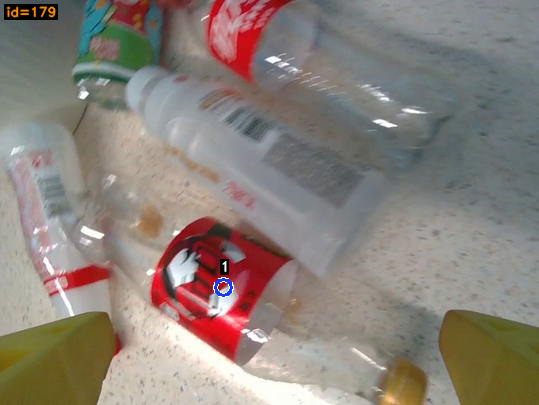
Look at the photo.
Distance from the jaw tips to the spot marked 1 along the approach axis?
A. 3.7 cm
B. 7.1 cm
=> B
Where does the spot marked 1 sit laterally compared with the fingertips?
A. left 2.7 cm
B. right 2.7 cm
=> A
